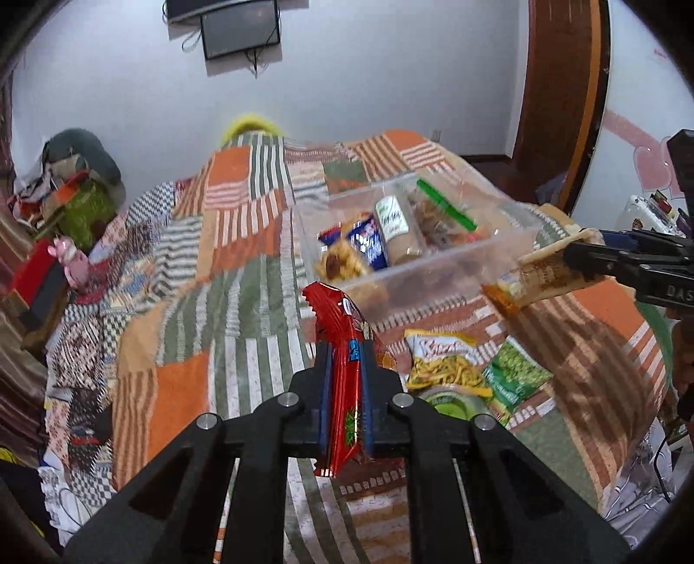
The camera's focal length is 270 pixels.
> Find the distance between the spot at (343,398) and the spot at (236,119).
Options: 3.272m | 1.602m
1.602m
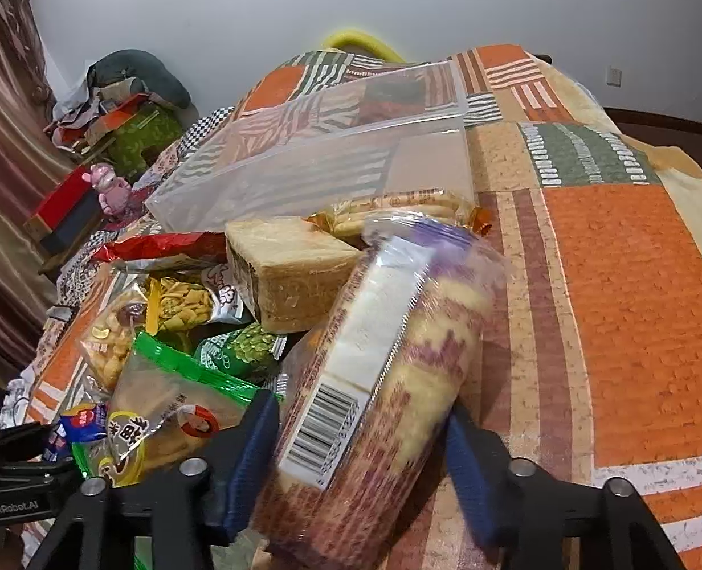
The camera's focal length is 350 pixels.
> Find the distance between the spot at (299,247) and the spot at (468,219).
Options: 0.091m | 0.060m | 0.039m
0.091m
